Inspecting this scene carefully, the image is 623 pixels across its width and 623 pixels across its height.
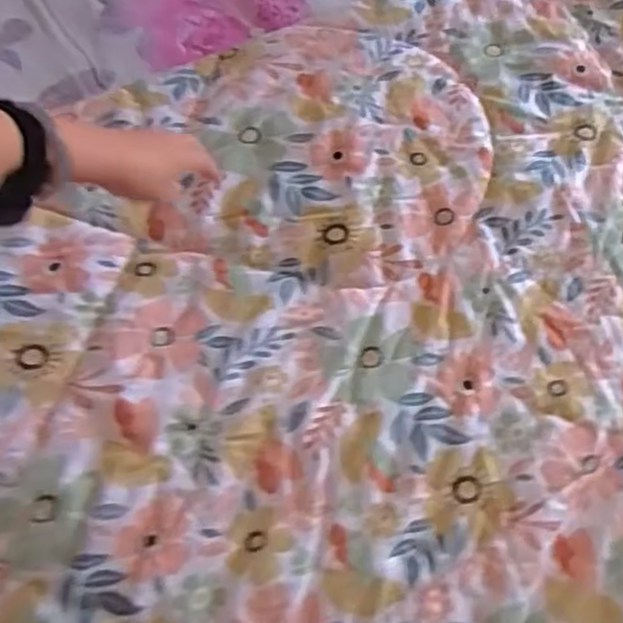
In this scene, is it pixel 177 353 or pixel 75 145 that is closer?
pixel 75 145

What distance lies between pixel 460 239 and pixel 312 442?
10.17 inches

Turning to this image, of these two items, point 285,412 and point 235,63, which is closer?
point 285,412

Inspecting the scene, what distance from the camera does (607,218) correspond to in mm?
754

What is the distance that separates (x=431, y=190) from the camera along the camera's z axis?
2.542ft

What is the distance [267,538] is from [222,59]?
53.0 centimetres

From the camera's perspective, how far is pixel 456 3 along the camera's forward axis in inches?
32.13

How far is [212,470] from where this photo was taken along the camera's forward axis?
2.393 feet

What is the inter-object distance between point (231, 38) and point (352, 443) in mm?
533

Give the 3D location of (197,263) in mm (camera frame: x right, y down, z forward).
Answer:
(-121, -60, 786)

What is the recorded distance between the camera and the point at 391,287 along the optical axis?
0.760 m

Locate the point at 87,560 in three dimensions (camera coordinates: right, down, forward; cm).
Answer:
(-19.3, 20.6, 71.9)

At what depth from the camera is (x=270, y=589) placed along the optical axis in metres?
0.711

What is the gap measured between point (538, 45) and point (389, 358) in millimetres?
422

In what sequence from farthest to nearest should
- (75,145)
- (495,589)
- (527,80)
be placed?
(527,80)
(495,589)
(75,145)

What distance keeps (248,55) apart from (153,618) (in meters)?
0.589

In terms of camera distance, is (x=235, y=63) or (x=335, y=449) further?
(x=235, y=63)

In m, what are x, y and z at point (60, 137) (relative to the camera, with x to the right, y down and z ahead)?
(-0.184, -0.132, 0.521)

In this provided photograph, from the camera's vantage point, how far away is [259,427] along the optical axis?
0.735 metres

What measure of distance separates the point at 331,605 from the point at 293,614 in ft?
0.110

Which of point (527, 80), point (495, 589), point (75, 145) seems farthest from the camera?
point (527, 80)

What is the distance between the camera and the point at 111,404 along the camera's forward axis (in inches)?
29.38

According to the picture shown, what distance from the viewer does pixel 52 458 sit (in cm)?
73.7
